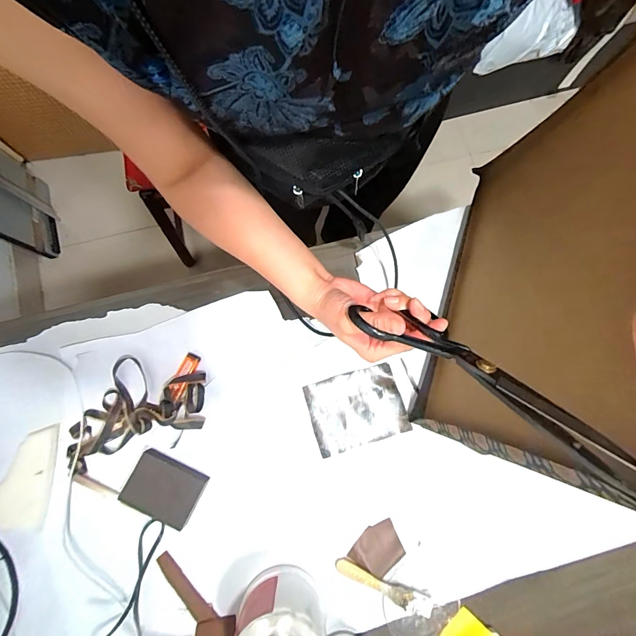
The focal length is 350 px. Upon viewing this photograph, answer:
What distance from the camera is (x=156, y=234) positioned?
1.951 metres

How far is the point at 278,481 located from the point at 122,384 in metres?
0.272

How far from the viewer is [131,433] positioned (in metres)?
0.510

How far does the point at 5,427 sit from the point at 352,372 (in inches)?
21.25

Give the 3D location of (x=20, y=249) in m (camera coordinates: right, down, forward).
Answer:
(-1.055, -0.243, 1.252)

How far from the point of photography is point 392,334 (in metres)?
0.309

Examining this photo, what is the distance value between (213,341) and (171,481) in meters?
0.200

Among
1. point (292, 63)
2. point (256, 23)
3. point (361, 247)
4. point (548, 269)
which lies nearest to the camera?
point (256, 23)

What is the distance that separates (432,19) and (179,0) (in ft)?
0.459

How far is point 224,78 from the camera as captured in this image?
0.224 metres

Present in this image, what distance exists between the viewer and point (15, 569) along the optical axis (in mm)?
489

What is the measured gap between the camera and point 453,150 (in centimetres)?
144.1

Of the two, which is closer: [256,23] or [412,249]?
[256,23]

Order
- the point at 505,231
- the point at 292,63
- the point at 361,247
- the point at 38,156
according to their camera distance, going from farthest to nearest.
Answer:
1. the point at 38,156
2. the point at 361,247
3. the point at 505,231
4. the point at 292,63

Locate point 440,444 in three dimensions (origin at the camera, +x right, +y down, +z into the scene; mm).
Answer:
(183, 188, 529)

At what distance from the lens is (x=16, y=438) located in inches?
22.15

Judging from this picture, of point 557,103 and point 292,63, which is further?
point 557,103

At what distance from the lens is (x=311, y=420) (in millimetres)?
533

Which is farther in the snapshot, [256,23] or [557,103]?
[557,103]

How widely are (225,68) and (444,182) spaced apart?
4.640 feet

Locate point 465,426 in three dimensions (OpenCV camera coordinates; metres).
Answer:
(0.170, 0.125, 0.408)

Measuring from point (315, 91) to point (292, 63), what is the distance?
0.097ft

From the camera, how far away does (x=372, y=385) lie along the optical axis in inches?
21.54
